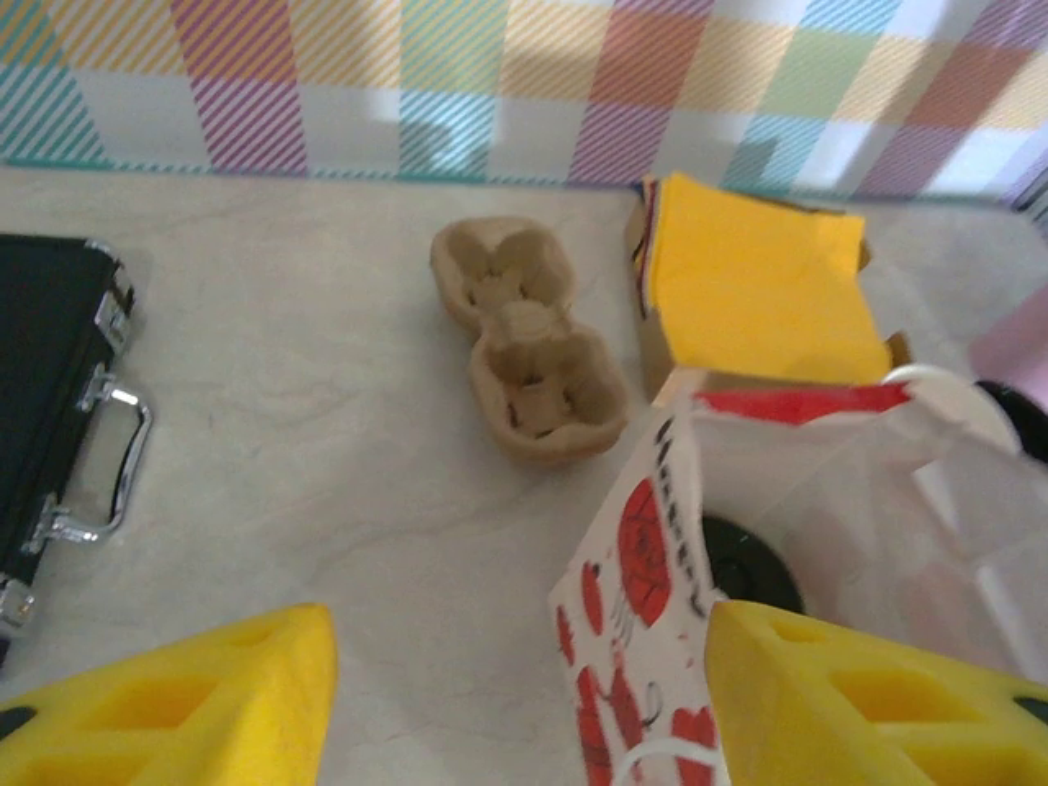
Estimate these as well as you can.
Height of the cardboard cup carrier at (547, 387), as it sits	6.3 centimetres
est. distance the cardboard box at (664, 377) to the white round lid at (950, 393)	18.6 centimetres
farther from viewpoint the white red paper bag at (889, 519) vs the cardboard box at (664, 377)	The cardboard box
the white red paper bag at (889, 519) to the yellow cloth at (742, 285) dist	32.0 centimetres
